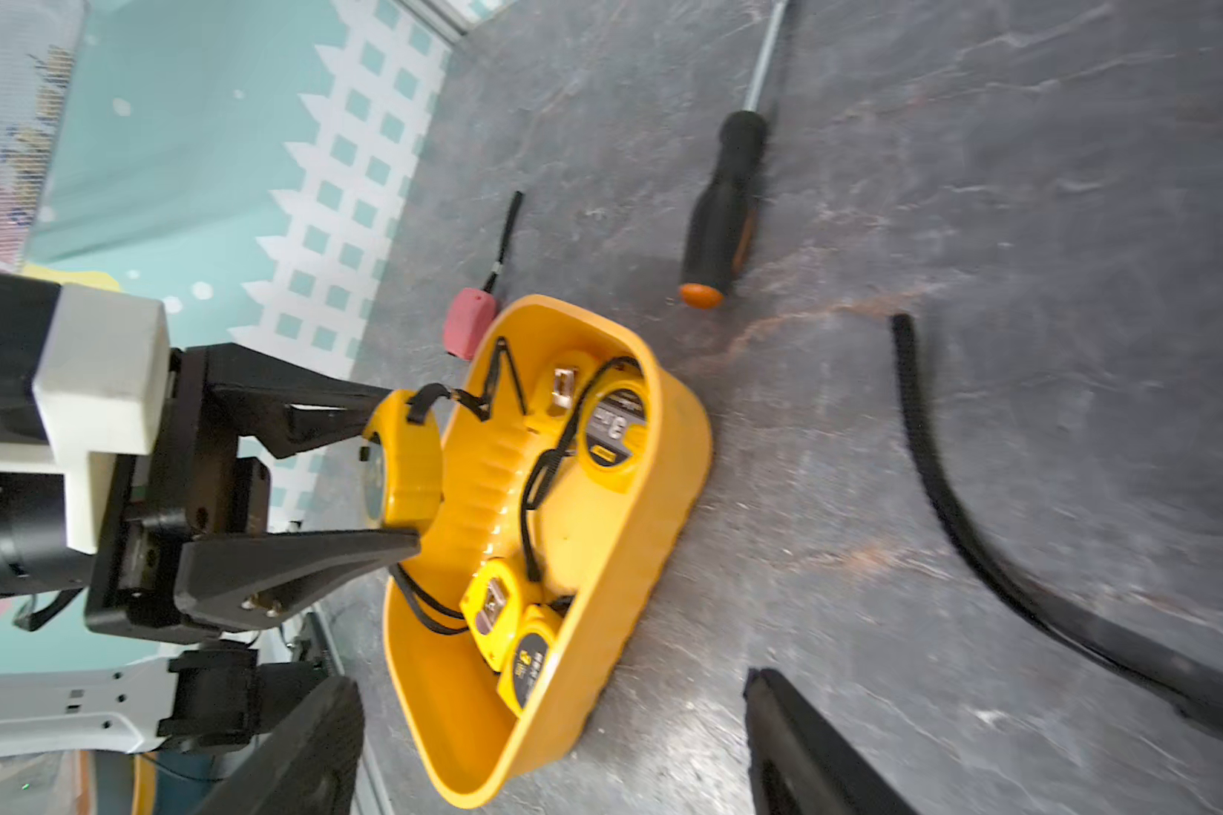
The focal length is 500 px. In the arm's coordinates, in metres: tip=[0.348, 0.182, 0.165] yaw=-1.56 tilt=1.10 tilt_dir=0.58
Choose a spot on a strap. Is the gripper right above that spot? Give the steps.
Strap: pixel (503, 250)
Spot straight below the gripper: (845, 683)
Gap right in the picture ~ -0.218 m
Gap up in the picture ~ 0.326 m
Picture right, in the arm's axes = (cos(yaw), sin(yaw)) = (cos(-1.56), sin(-1.56)) = (0.011, -1.000)
Picture up, in the arm's axes = (-sin(yaw), cos(yaw)) = (1.000, 0.011)
Move = gap right * picture right + gap up * picture up = -0.218 * (0.011, -1.000) + 0.326 * (1.000, 0.011) = (0.324, 0.222) m
Goal = tip + move = (0.348, 0.182) + (0.324, 0.222) = (0.672, 0.404) m
Distance to move = sqrt(0.324**2 + 0.222**2) = 0.393 m
Lined up (within 0.02 m)? 0.393 >= 0.02, so no
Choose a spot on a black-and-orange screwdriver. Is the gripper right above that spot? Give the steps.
Black-and-orange screwdriver: pixel (720, 208)
Spot straight below the gripper: (845, 683)
Gap right in the picture ~ -0.006 m
Gap up in the picture ~ 0.205 m
Picture right, in the arm's axes = (cos(yaw), sin(yaw)) = (cos(-1.56), sin(-1.56)) = (0.011, -1.000)
Picture up, in the arm's axes = (-sin(yaw), cos(yaw)) = (1.000, 0.011)
Move = gap right * picture right + gap up * picture up = -0.006 * (0.011, -1.000) + 0.205 * (1.000, 0.011) = (0.205, 0.008) m
Goal = tip + move = (0.348, 0.182) + (0.205, 0.008) = (0.553, 0.190) m
Distance to move = sqrt(0.205**2 + 0.008**2) = 0.205 m
Lined up (within 0.02 m)? 0.205 >= 0.02, so no
